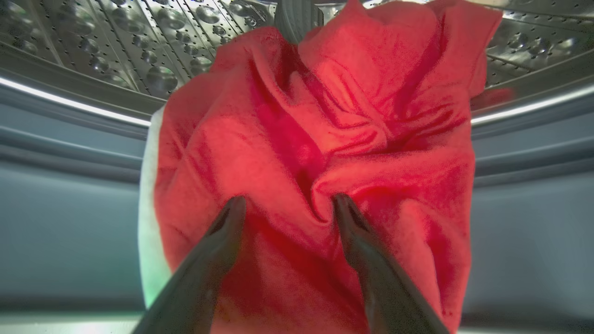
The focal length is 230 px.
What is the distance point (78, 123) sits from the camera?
0.104 metres

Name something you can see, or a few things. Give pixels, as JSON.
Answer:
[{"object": "red garment", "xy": [325, 116]}, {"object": "steel drum", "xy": [139, 42]}]
